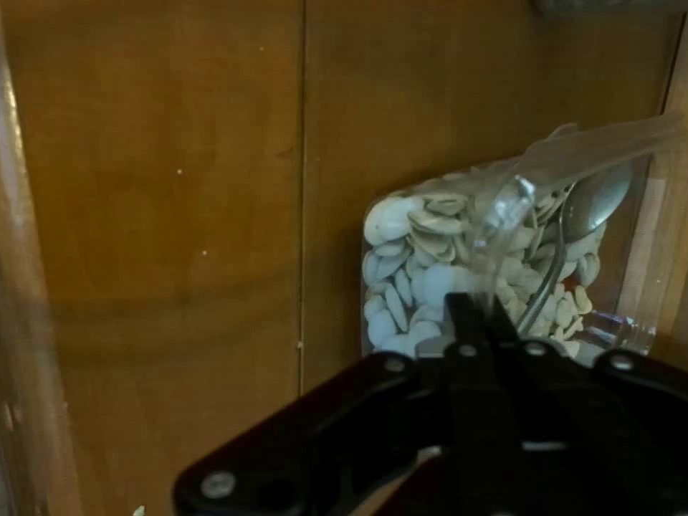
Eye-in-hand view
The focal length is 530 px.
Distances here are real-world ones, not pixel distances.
point (579, 408) ↔ point (506, 453) distance: 2.1 centimetres
farther one between point (537, 82) and point (665, 93): point (665, 93)
point (579, 408) distance to camera: 9.4 centimetres
point (355, 287) rearward offset from point (506, 453): 13.8 centimetres
estimated depth of point (4, 26): 12.7 centimetres
viewer distance to point (200, 485): 8.6 centimetres
Euclidean point (537, 82)–point (355, 287): 14.2 centimetres
